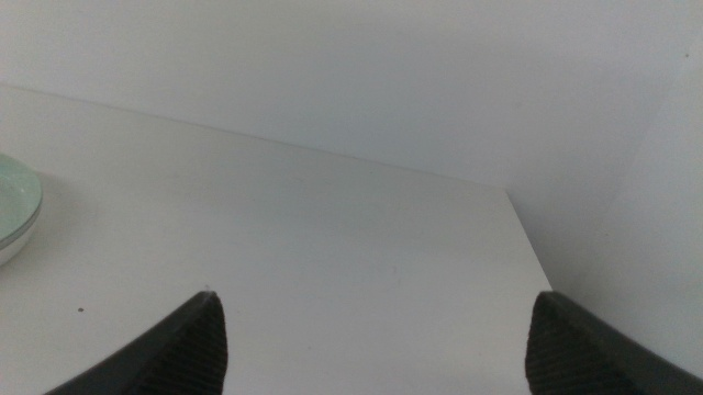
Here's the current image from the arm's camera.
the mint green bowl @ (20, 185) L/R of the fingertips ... Left
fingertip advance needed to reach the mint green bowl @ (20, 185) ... 282 millimetres
